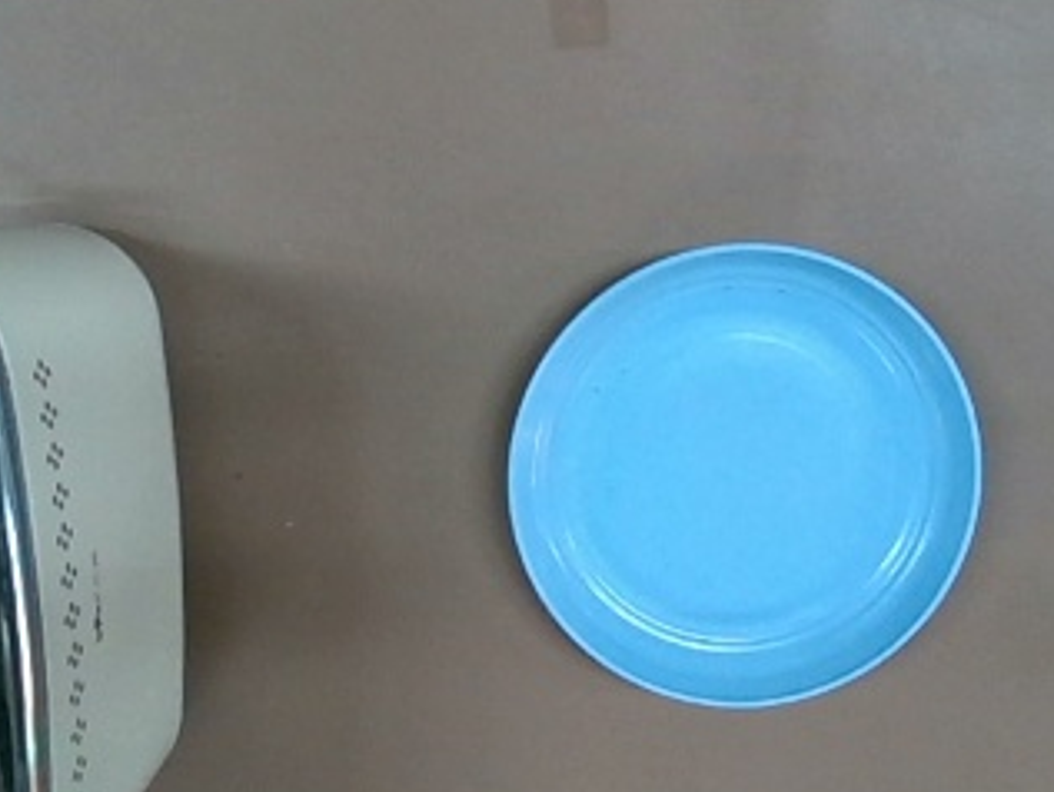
- Does the part of the blue plate located at (743,470) lie within pixel columns width / 2 to width?
(A) no (B) yes
- (B)
- Were the photo reflected across its vertical midline, where would the toaster end up, right or left?
(A) right (B) left
- (A)
- Suppose the picture is shown in a mirror. Does the toaster then appear on the left?
(A) no (B) yes
- (A)
